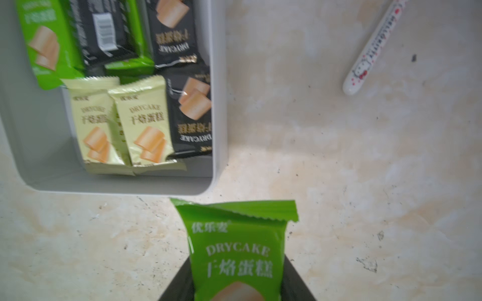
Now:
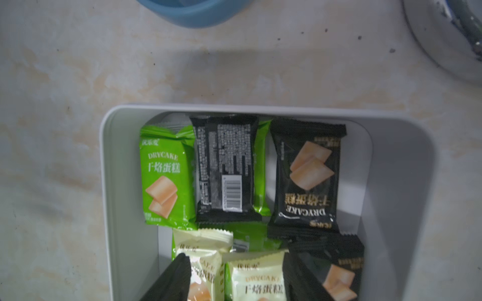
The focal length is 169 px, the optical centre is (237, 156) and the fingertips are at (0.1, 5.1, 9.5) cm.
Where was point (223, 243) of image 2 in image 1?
[110, 87]
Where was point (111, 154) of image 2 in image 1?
out of view
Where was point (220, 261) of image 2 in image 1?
[111, 104]
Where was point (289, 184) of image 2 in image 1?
[157, 25]
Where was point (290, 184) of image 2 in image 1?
[158, 24]
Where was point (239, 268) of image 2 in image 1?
[122, 100]
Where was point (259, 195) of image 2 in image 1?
[138, 43]
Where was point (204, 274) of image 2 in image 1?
[98, 119]
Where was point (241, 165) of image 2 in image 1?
[108, 2]
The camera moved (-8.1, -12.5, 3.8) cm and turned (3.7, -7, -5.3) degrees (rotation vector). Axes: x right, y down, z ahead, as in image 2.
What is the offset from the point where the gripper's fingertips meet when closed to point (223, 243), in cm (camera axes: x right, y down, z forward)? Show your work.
In image 1: (110, 87)
Lens distortion: small
With the camera's turn undone = (110, 87) rotated by (-3.7, 7, 5.3) degrees = (148, 95)
Disparity in y = 95 − 243 = -148 px
Pixels from centre = 95 − 156 = -61 px
Depth = (focal length × move down − pixels from centre × move ahead) / disparity = (169 × (-12.5) − (-61) × 3.8) / (-148) = (-2112.5 − (-231.8)) / (-148) = -1880.7 / (-148) = 12.7 cm
Right of the camera ≈ -1.1 cm
Down from the camera ≈ 6.1 cm
Offset = (right, down, depth) − fingertips = (-1.1, 6.1, 12.7) − (0.1, 5.1, 9.5) = (-1.2, 1.0, 3.2) cm
Between the fingers? no
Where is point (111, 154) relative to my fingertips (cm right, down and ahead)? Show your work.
In image 1: out of view, so can't triangulate
Depth by eye ≈ 11.6 cm
Right of the camera = (x − centre x) × depth / focal length = (111 − 237) × 11.6 / 169 = -8.6 cm
Down from the camera = (y − centre y) × depth / focal length = (154 − 156) × 11.6 / 169 = -0.1 cm
Offset = (right, down, depth) − fingertips = (-8.6, -0.1, 11.6) − (0.1, 5.1, 9.5) = (-8.7, -5.2, 2.1) cm
Between the fingers? no
